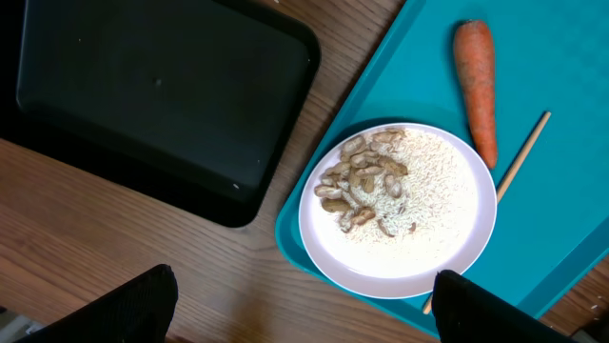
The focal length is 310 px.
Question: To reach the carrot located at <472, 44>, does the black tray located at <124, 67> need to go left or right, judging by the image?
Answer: right

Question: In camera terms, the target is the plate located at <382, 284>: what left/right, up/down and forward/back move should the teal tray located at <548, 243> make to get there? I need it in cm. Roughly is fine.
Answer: 17 cm left, 5 cm down, 1 cm forward

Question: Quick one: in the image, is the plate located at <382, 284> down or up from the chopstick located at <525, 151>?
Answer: down

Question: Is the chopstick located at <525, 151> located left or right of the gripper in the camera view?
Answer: right

